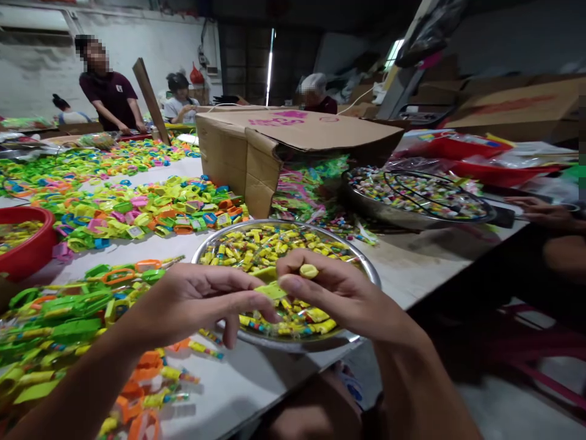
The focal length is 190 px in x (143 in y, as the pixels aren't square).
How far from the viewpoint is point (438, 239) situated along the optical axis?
685 mm

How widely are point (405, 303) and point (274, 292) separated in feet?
1.338

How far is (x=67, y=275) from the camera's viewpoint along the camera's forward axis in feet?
1.084

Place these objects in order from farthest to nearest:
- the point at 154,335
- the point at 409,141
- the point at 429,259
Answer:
1. the point at 409,141
2. the point at 429,259
3. the point at 154,335

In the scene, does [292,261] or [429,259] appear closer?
[292,261]

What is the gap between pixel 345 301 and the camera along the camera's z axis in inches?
6.80

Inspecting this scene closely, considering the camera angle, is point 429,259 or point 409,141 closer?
point 429,259

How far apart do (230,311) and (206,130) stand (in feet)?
2.386

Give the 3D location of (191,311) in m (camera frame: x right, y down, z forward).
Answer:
(-0.077, 0.095, 0.133)

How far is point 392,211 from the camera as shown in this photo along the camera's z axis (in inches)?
22.97

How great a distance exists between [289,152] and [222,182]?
280 millimetres

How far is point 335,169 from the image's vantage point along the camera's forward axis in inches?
30.58

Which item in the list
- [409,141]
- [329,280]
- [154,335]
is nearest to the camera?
[154,335]

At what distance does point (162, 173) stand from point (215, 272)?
1086 mm

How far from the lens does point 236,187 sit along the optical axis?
0.655 m

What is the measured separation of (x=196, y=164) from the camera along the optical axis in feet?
3.568

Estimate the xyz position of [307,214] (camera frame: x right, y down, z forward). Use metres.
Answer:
(0.041, -0.024, 0.643)

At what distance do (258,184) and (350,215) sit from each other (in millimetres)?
323

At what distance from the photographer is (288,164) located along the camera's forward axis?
2.292ft

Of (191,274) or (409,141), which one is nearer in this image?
(191,274)

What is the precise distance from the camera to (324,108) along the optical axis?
181.3 centimetres

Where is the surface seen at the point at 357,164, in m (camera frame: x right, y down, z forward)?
(0.265, -0.320, 0.946)

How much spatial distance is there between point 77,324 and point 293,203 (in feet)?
1.892
